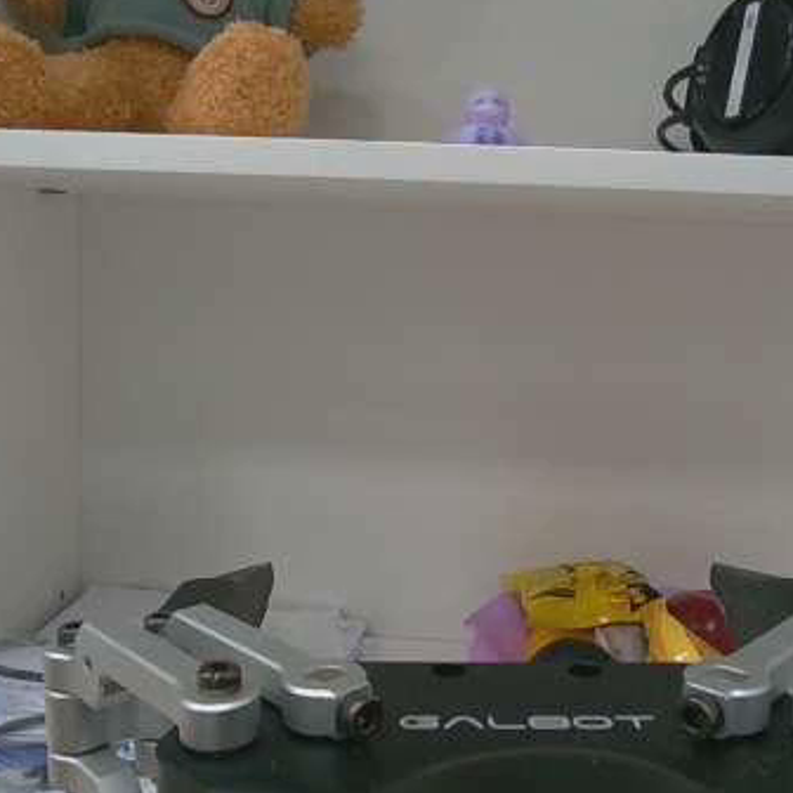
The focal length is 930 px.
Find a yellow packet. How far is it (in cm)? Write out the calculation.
Location: (567, 598)
Opposite edges: (522, 602), (651, 586)
Apparent span = √((651 - 522)² + (602 - 586)²) = 130 px
Physical span ≈ 8.5 cm
Distance from the camera = focal length · physical span / apparent span = 930 · 8.5 / 130 = 60.8 cm
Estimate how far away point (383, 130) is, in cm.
67.2
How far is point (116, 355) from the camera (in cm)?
70.6
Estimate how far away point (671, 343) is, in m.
0.671
